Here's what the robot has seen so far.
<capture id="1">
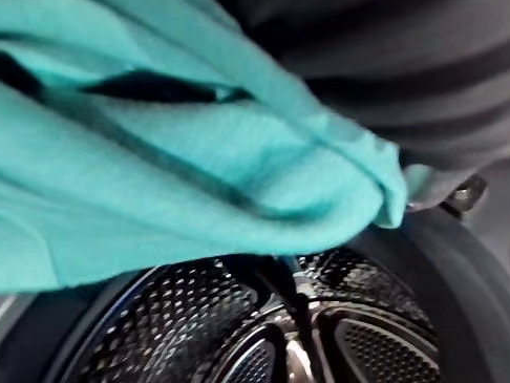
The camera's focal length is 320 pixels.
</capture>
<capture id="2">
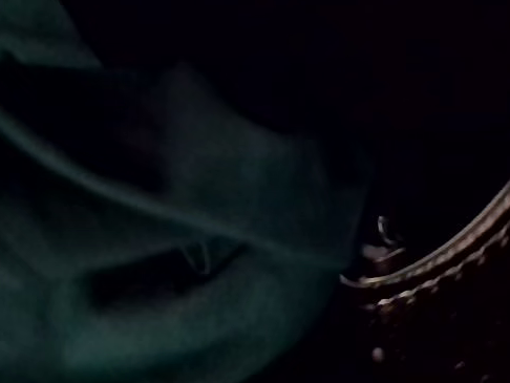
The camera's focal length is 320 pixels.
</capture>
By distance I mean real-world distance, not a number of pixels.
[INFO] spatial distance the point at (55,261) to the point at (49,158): 2.5 centimeters
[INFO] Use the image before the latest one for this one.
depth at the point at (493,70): 8.5 centimeters
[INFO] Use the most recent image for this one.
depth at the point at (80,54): 8.0 centimeters
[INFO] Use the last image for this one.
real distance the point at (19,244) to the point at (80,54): 4.9 centimeters
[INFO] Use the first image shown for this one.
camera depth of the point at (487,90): 9.0 centimeters
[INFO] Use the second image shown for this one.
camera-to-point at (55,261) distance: 7.5 centimeters
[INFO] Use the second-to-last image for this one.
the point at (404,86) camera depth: 7.9 centimeters
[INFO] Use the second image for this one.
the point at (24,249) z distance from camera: 7.5 centimeters
